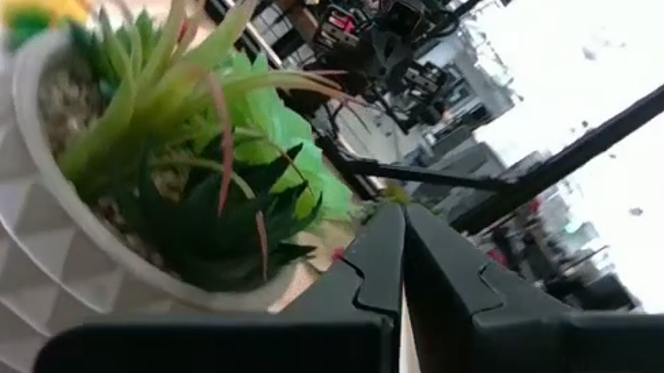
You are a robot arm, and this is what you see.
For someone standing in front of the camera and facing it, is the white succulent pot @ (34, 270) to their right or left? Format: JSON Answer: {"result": "right"}
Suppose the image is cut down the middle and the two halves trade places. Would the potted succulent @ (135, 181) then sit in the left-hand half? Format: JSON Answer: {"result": "no"}
